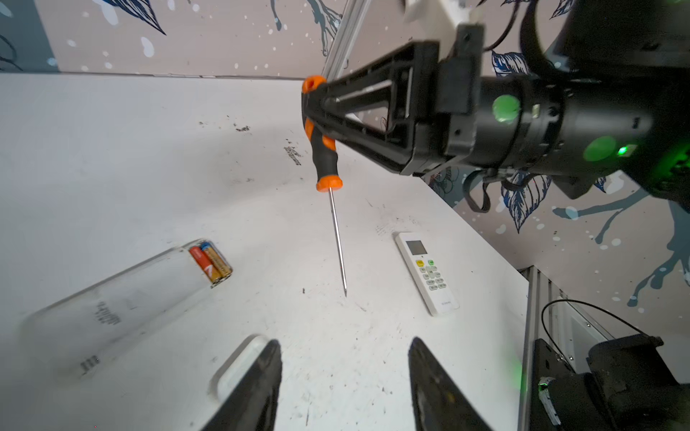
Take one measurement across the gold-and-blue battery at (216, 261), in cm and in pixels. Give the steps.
Physical size ≈ 4.3 cm
Opposite edges: (202, 243), (228, 275)
Size in the image = √((228 - 202)² + (275 - 243)²) = 41 px
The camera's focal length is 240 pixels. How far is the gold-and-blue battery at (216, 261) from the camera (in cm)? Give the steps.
Depth = focal length × physical size / size in the image = 240 × 4.3 / 41 = 25.2 cm
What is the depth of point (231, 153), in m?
0.369
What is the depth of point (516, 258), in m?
0.599
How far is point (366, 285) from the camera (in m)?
0.332
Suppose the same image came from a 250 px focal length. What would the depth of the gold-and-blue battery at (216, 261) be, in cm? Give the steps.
Depth = focal length × physical size / size in the image = 250 × 4.3 / 41 = 26.2 cm
